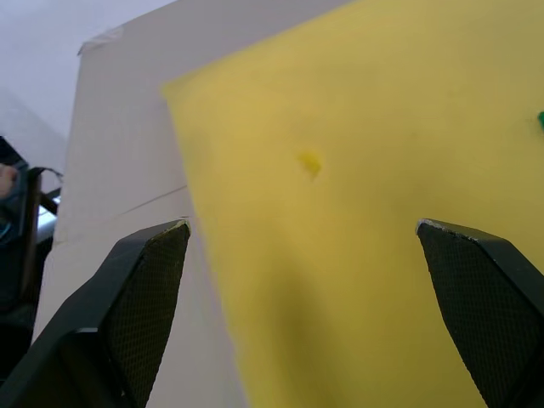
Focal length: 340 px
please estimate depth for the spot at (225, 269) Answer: 161mm.
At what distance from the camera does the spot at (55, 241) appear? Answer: 243mm.
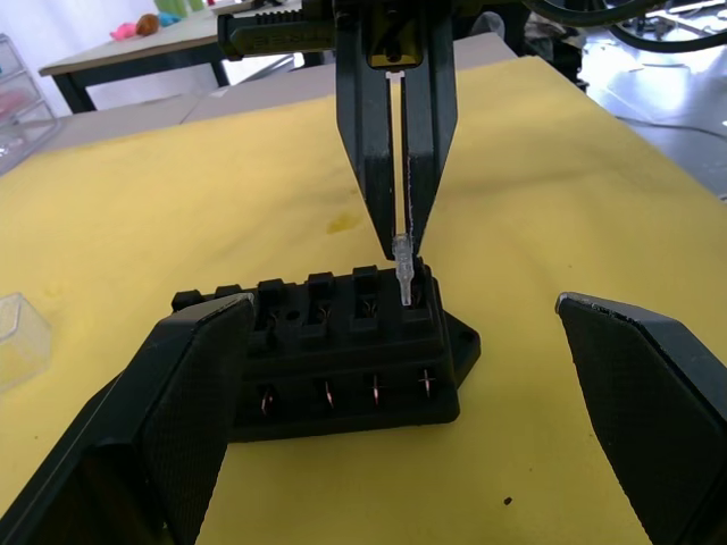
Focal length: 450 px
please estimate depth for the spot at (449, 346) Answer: 125mm.
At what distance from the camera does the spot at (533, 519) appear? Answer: 100mm.
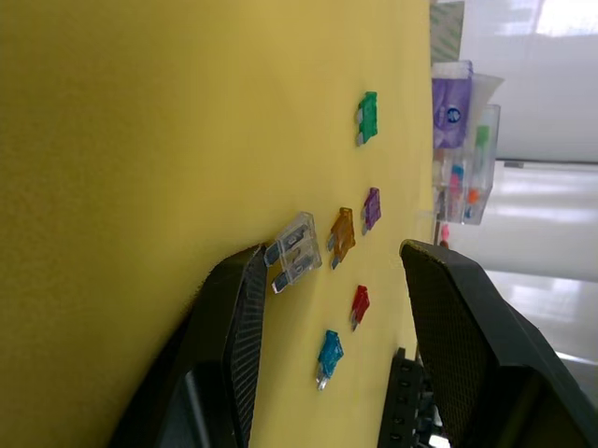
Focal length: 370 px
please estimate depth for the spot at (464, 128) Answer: 557mm.
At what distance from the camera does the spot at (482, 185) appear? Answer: 668mm.
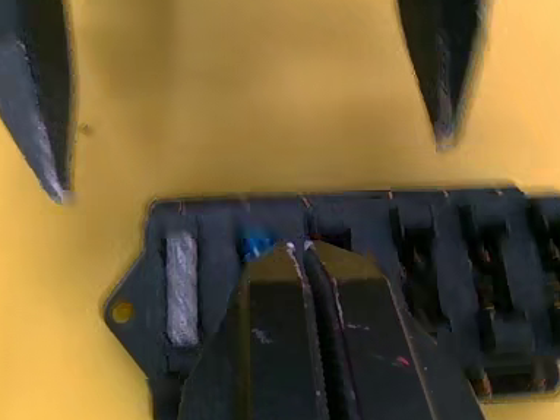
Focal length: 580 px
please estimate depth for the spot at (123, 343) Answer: 120mm.
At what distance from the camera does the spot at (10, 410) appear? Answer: 120mm.
